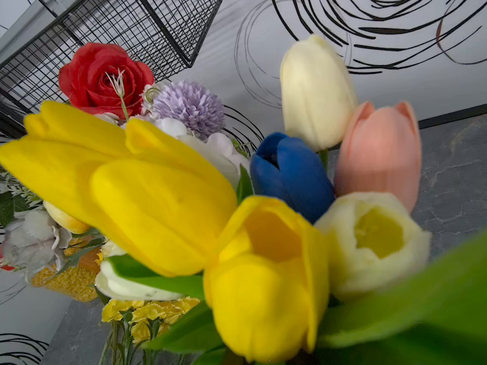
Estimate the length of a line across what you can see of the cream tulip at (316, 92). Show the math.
Real size: about 2.9 cm
Endpoints: (281, 98), (353, 86)
Apparent size = sqrt((353 - 281)^2 + (98 - 86)^2) = 73 px
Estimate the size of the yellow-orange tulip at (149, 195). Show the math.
Real size: about 6.6 cm
Endpoints: (27, 115), (217, 239)
Apparent size = sqrt((217 - 27)^2 + (239 - 115)^2) = 227 px
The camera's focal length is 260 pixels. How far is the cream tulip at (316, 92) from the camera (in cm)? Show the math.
Distance from the camera = focal length * real size / apparent size = 260 * 2.9 / 73 = 10.3 cm
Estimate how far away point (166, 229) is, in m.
0.069
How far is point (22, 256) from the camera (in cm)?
22.7
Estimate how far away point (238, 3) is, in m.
0.387
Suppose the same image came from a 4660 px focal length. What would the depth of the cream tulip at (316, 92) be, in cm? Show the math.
Distance from the camera = focal length * real size / apparent size = 4660 * 2.9 / 73 = 185.1 cm
